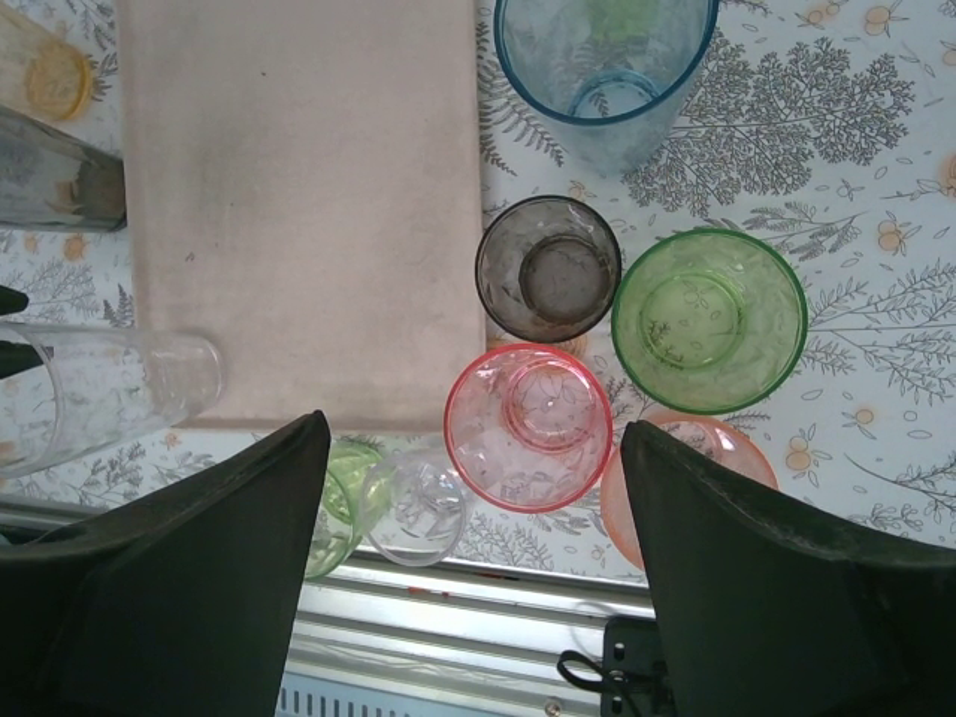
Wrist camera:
Prompt: If the image were flipped only top to bottom, which side of the wider green tumbler @ column 710, row 318 would the pink tumbler @ column 529, row 429 be on, right or left?
Response: left

Prompt: As a diptych made by cutting this image in two, which panel shows the wider green tumbler @ column 710, row 318, right or left?
Response: right

Prompt: If the photo is rotated 90 degrees clockwise, which ends up farther right: the wider green tumbler @ column 710, row 318 or the blue tumbler @ column 604, row 69?
Response: the blue tumbler

Prompt: If I draw an arrow from the gripper to the blue tumbler @ column 604, row 69, does it point left or right?
Response: right

